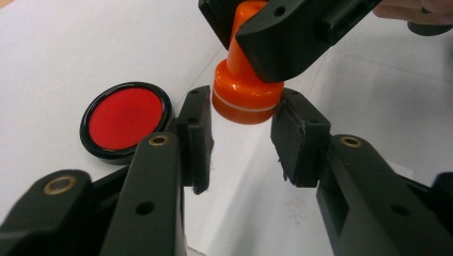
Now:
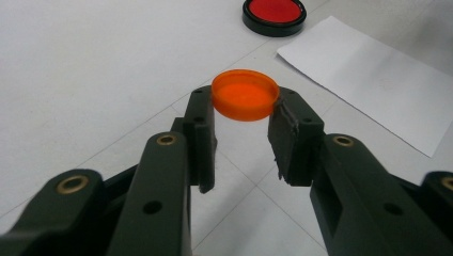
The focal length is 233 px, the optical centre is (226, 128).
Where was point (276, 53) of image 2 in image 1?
hidden
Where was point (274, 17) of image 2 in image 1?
[123, 137]
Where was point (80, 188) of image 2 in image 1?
on the gripper
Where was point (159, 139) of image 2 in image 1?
on the gripper
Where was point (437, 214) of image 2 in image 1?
on the gripper
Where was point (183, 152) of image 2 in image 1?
on the gripper
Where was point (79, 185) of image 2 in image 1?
on the gripper
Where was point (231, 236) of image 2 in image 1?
out of view
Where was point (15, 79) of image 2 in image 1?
out of view
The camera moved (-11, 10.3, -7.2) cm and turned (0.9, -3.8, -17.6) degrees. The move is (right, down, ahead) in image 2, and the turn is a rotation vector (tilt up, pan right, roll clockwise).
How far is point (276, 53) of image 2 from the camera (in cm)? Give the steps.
In image 1: hidden, so can't triangulate
Depth ≈ 22.8 cm
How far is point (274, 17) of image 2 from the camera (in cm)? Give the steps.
In image 1: (123, 137)
Lens distortion: small
Corrected for the turn = (123, 137) rotated by (-0.9, 3.8, 17.6) degrees = (142, 112)
Parallax in x = 142 - 274 = -132 px
Pixels from centre = 142 - 226 = -84 px
Depth = (focal length × move right - pixels from centre × move ahead) / parallax = (233 × (-11) - (-84) × (-7.2)) / (-132) = (-2563 - 604.8) / (-132) = -3167.8 / (-132) = 24.0 cm
